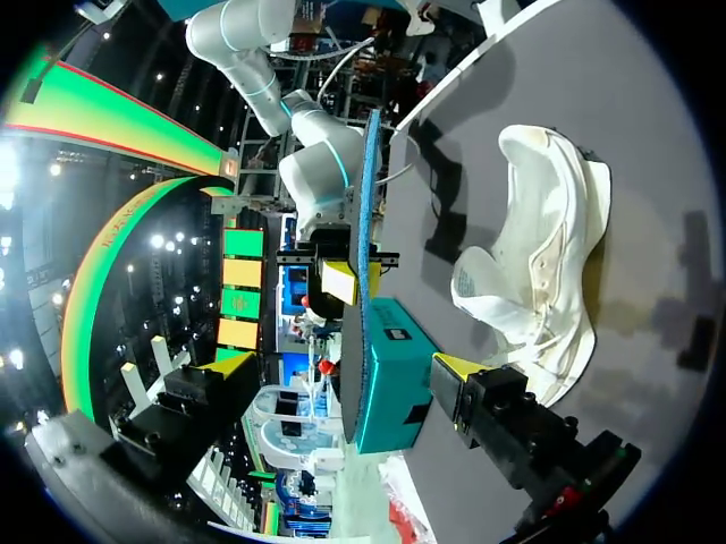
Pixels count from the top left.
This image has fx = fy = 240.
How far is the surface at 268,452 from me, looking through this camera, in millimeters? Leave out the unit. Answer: 4724
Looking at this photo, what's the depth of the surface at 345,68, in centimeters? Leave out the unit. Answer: 188
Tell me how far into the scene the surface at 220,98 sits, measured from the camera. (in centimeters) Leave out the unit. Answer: 501
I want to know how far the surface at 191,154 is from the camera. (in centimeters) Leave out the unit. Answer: 440
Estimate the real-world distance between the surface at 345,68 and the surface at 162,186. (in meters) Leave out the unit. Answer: 4.47
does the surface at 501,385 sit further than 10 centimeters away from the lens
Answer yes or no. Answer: No.
